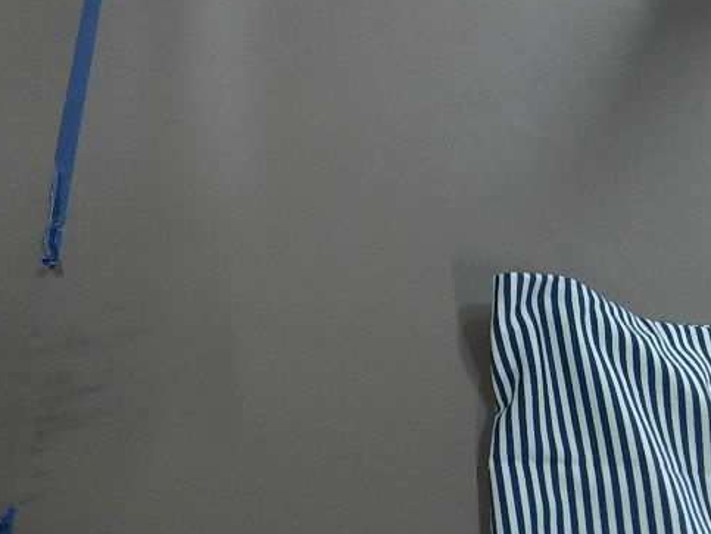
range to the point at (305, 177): 35.6cm
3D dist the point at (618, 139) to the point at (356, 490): 24.1cm
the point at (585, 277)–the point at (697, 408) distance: 8.0cm
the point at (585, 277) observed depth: 35.6cm
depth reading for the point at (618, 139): 38.8cm
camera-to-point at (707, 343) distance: 35.0cm
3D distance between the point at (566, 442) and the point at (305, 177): 18.1cm
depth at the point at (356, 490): 30.2cm
